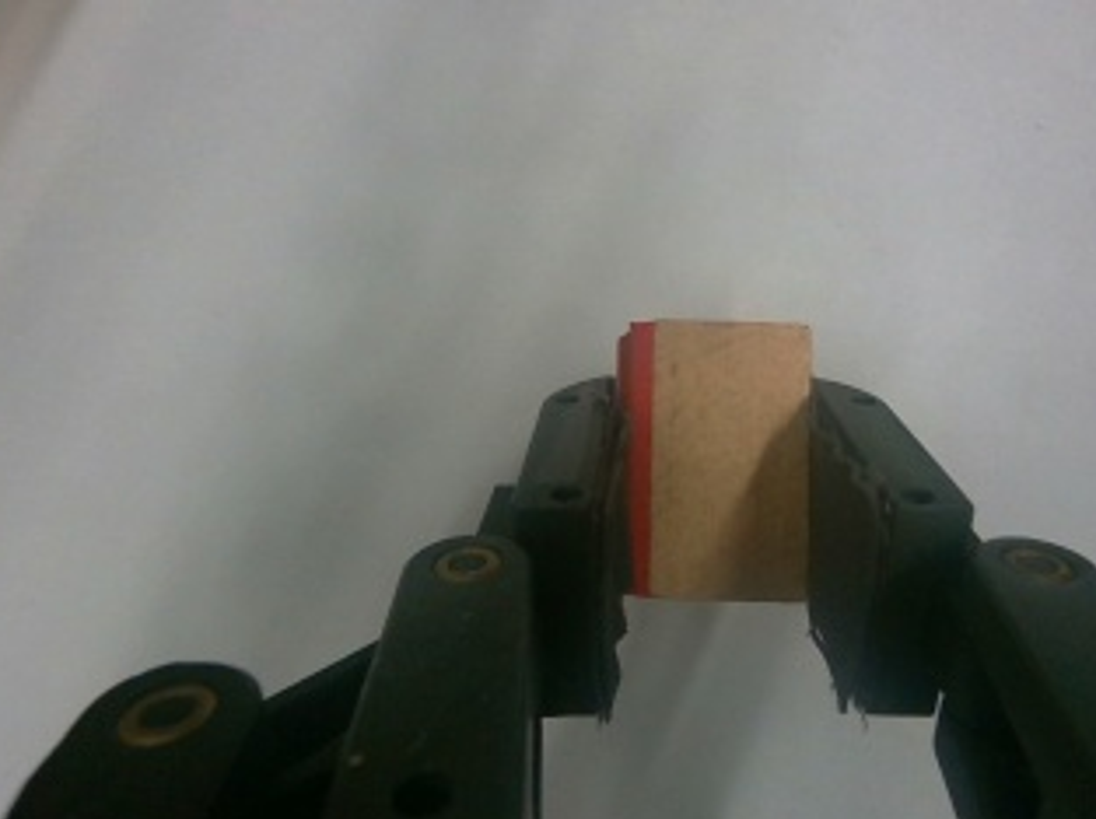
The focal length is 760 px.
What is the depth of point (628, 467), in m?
0.09
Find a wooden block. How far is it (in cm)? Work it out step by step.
Pixel: (716, 376)
Edge pixels: (716, 323), (716, 600)
Apparent size = 600 - 323 = 277 px
True size ≈ 3.3 cm
Distance = focal length * true size / apparent size = 760 * 3.3 / 277 = 9.1 cm
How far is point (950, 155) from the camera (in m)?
0.14
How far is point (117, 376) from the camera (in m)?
0.14
